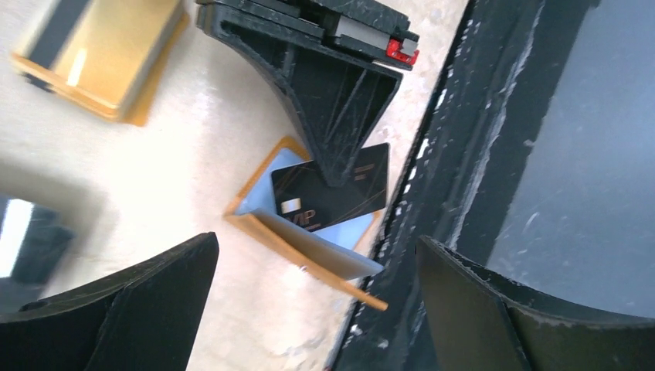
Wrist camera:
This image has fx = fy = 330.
Prompt: If I'm looking through this camera, how far away is the point at 83,150? Roughly is fine. Don't use digits.
Response: twenty-two centimetres

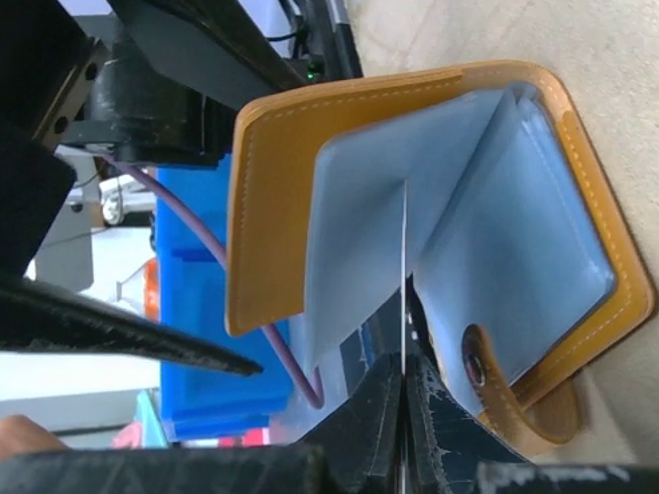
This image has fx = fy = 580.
Prompt: If I'm looking through this camera, how far away is the point at 202,111? Roughly is fine. Don't use digits.
Response: thirty-four centimetres

